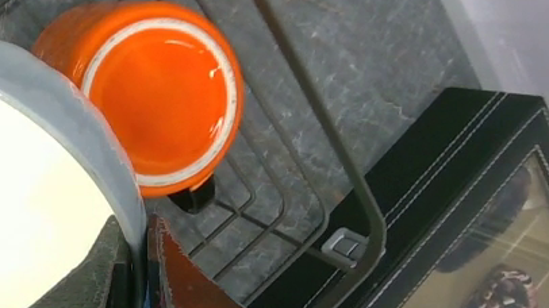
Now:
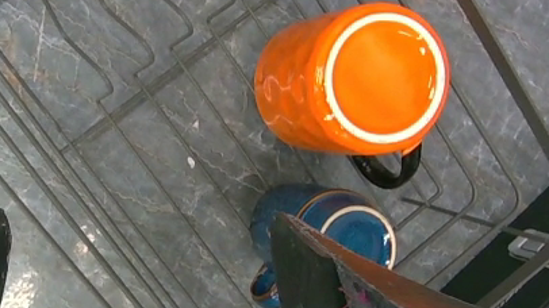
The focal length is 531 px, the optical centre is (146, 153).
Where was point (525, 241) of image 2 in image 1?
[339, 239]
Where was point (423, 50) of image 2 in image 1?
[212, 71]
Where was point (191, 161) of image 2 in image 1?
out of view
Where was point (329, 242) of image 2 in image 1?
on the gripper
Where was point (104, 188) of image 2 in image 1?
out of view
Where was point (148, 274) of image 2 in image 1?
out of view
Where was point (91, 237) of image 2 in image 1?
out of view
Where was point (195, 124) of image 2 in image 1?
out of view
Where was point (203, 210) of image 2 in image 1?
out of view
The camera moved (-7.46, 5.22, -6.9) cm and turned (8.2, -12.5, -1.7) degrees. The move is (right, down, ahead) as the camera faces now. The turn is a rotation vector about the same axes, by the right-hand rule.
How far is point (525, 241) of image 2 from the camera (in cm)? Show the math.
Same point in image 1: (339, 239)
Lens distortion: too large to triangulate
Estimated depth ≈ 39.4 cm
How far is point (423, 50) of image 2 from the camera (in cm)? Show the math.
Same point in image 1: (212, 71)
Lens distortion: small
With the camera's turn undone = (212, 71) rotated by (-8.2, 12.5, 1.7) degrees = (335, 149)
Parallax in y = 149 - 50 = 99 px
Pixels from centre = 149 - 153 = -4 px
Depth = (focal length * move down - pixels from centre * move ahead) / parallax = (531 * 5.22 - (-4) * (-6.9)) / 99 = (2771.82 - 27.6) / 99 = 2744.22 / 99 = 27.7 cm
